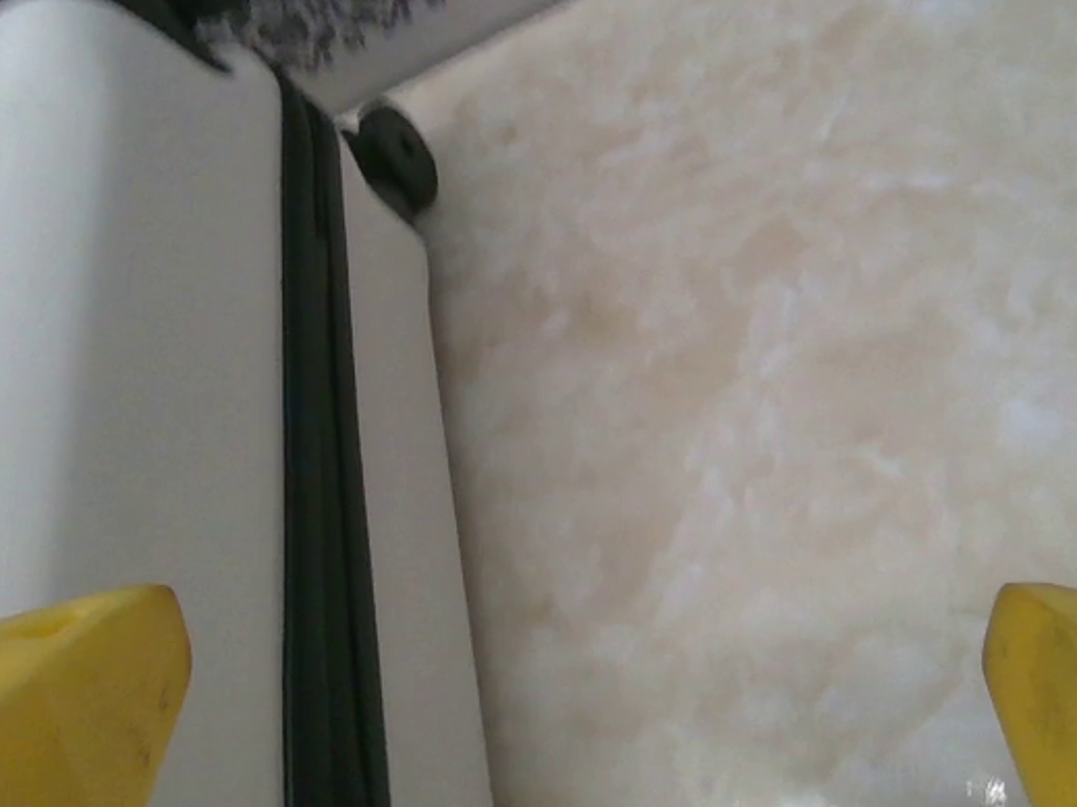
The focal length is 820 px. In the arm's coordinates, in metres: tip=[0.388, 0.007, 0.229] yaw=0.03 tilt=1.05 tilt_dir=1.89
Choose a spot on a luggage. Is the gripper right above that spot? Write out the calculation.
Luggage: pixel (86, 330)
Going straight down, the gripper lands at: (884, 729)
Offset right in the picture ≈ -0.152 m
Offset up in the picture ≈ 0.088 m
Picture right, in the arm's axes = (cos(yaw), sin(yaw)) = (cos(0.03), sin(0.03)) = (1.000, 0.030)
Picture up, in the arm's axes = (-sin(yaw), cos(yaw)) = (-0.030, 1.000)
Move = offset right × picture right + offset up × picture up = -0.152 × (1.000, 0.030) + 0.088 × (-0.030, 1.000) = (-0.155, 0.083) m
Goal = tip + move = (0.388, 0.007) + (-0.155, 0.083) = (0.233, 0.090) m
Distance to move = √((-0.155)² + 0.083²) = 0.176 m
Lined up (within 0.02 m)? 0.176 ≥ 0.02, so no
